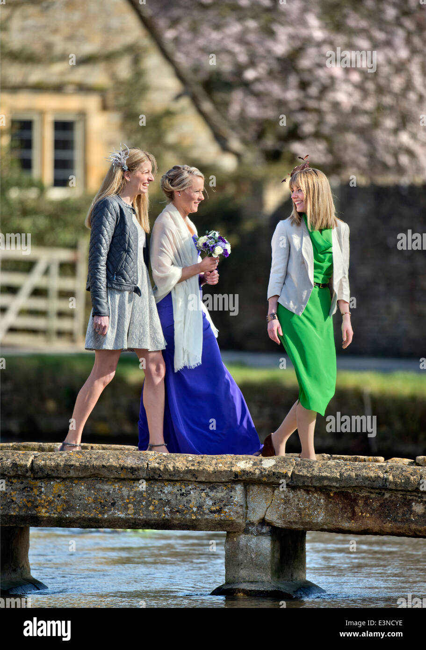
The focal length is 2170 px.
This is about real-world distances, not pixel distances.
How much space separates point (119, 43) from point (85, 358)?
11901mm

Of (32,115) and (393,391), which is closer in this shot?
(393,391)

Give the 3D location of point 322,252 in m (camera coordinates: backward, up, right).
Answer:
(-12.20, 0.41, 0.62)

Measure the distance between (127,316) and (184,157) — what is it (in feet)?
89.5

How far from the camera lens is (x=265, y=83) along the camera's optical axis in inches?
1795

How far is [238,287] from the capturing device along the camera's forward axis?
39656 mm

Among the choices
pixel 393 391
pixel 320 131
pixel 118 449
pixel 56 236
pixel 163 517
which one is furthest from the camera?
pixel 320 131

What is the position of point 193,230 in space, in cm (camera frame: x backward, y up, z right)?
(-1277, 56, -11)

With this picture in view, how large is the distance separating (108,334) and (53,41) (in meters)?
27.3

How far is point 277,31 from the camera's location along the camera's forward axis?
45656 millimetres

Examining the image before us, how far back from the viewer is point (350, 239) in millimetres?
36844

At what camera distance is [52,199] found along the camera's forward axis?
38.2 metres

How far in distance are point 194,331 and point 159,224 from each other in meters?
0.64

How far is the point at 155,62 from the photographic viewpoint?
128ft

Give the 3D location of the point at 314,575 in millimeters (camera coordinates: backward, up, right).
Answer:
(-13086, -1511, 614)

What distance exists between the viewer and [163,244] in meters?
12.2

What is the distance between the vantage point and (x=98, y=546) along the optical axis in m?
15.3

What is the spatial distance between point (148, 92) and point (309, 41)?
24.2ft

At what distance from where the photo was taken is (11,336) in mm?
37500

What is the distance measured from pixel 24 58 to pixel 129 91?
1.95 meters

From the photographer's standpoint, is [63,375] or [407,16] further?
[407,16]

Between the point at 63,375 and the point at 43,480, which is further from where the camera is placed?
the point at 63,375

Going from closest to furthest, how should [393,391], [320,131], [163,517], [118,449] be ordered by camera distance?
[163,517] < [118,449] < [393,391] < [320,131]
